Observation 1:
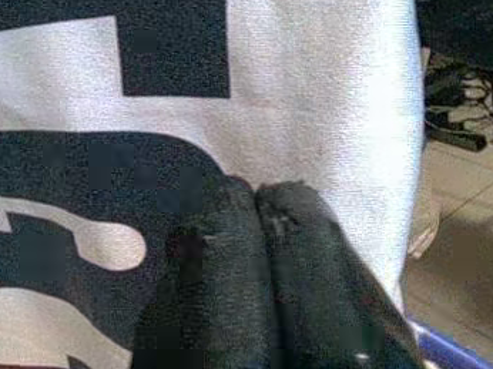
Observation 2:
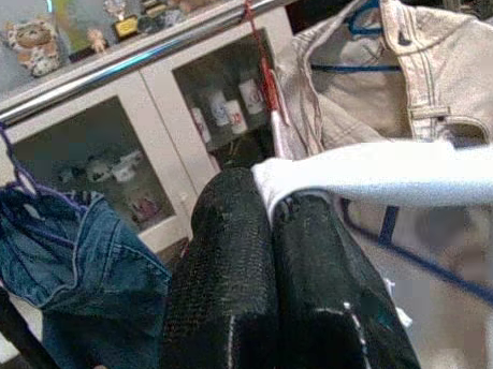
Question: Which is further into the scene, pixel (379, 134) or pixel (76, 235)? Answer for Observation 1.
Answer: Pixel (76, 235).

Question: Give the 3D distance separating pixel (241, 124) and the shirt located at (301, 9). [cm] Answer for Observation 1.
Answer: About 2.9 centimeters.

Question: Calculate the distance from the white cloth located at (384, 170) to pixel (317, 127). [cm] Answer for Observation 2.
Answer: About 53.4 centimeters.

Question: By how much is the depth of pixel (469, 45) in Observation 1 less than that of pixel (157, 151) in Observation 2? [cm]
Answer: 80.3 centimeters.

